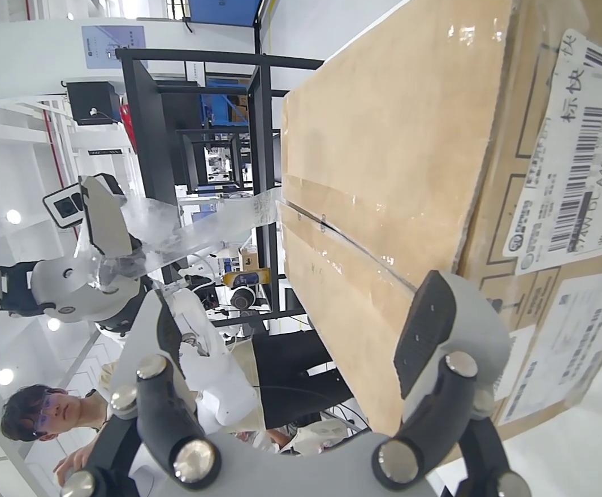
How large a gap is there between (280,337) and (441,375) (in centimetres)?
99.9

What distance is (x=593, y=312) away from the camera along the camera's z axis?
136 millimetres

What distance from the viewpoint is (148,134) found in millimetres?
781

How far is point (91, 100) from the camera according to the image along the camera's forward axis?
321.7cm

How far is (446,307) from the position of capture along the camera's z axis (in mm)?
84

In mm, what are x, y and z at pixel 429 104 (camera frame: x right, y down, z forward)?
(49, -54, 104)

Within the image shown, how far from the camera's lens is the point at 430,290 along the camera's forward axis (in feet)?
0.309

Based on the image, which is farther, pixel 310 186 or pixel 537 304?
pixel 310 186

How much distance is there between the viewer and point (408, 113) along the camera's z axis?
0.378 ft

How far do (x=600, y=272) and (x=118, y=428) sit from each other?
0.690 ft

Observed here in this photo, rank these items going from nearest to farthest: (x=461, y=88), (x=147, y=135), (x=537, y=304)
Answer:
1. (x=461, y=88)
2. (x=537, y=304)
3. (x=147, y=135)

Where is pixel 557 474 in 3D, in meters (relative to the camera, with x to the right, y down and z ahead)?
(0.226, 0.197, 0.203)

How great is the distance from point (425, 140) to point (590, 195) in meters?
0.071

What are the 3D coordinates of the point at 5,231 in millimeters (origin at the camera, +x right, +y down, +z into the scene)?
(-3471, -204, 3150)

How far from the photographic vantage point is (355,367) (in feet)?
0.640

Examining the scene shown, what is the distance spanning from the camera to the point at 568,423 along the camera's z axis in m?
0.195

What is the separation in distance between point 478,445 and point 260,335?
3.337 ft

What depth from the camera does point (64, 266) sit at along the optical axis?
0.727ft

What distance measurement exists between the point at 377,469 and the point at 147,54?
2.877 feet

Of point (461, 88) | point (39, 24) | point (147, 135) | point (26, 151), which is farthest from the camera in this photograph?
point (26, 151)

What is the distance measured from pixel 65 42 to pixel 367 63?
437.7cm

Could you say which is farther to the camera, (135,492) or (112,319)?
(112,319)
